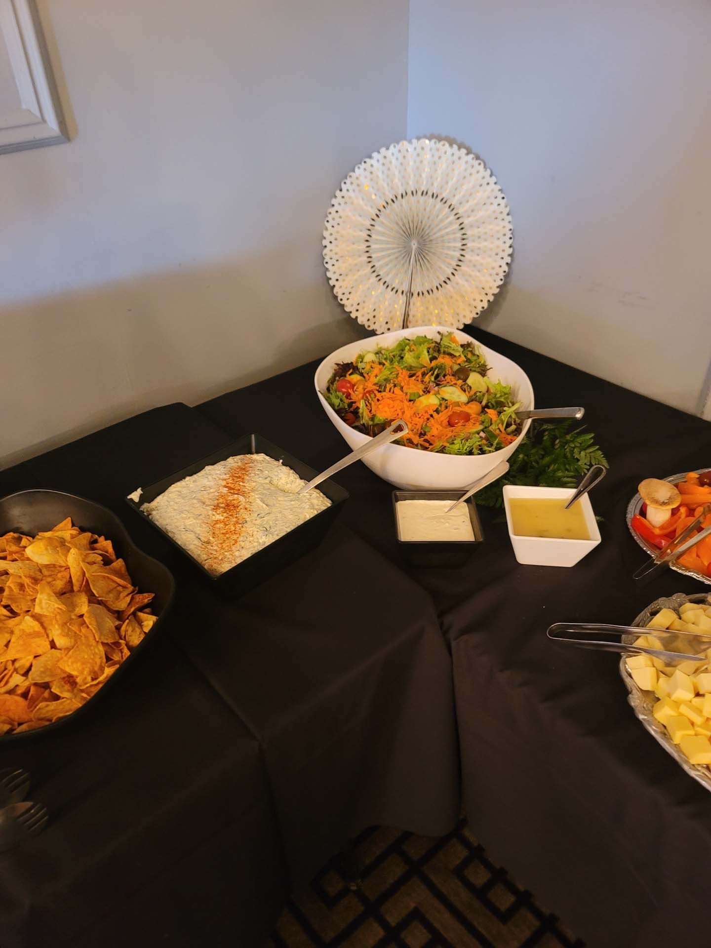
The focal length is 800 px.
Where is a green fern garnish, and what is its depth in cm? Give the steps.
Location: (547, 461)
Endpoints: (475, 497), (594, 437)
Size in pixels = √((594 - 475)² + (497 - 437)²) = 133 px
Actual size ≈ 18.4 cm
Depth = focal length × actual size / size in pixels = 800 × 18.4 / 133 = 110.7 cm
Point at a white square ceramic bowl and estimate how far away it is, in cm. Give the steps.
Location: (413, 459)
Endpoints: (320, 398), (521, 442)
Size in pixels = √((521 - 320)² + (442 - 398)²) = 206 px
Actual size ≈ 26.9 cm
Depth = focal length × actual size / size in pixels = 800 × 26.9 / 206 = 104.5 cm
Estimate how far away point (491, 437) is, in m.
1.060
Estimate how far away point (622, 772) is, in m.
0.806
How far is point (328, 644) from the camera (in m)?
0.895
